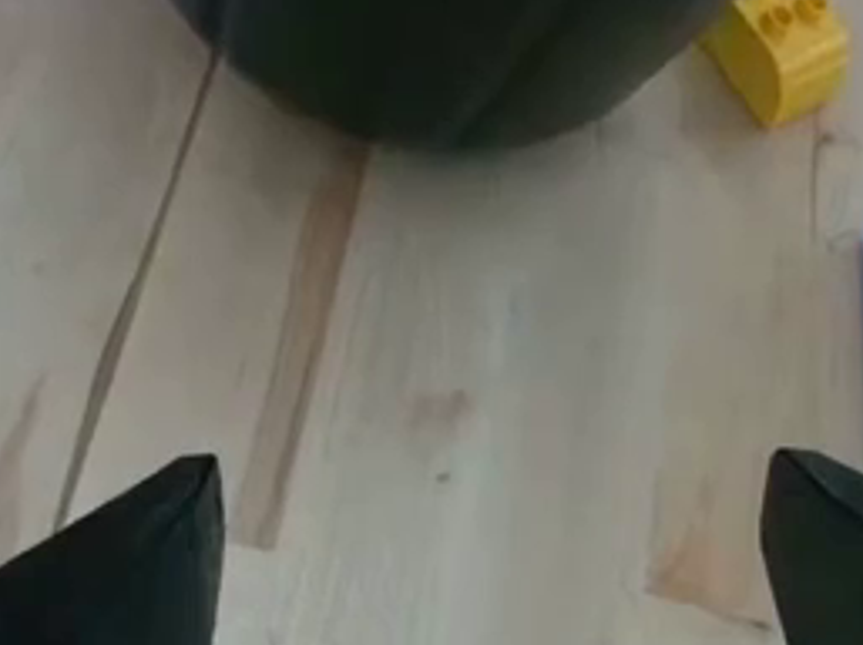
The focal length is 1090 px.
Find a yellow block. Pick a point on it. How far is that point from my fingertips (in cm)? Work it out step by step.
Where the fingertips would meet: pixel (506, 496), depth ≈ 11.0 cm
Yellow block: pixel (774, 41), depth ≈ 31.6 cm
Ahead = object depth - fingertip depth = 31.6 - 11.0 = 20.6 cm
Right of the fingertips ≈ 9.7 cm
Down from the fingertips ≈ -9.6 cm
Straight-line distance = √(ahead² + right² + down²) = √(20.6² + 9.7² + (-9.6)²) = 24.7 cm
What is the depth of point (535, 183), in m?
0.29
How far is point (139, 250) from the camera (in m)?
0.25
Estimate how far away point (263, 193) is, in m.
0.27
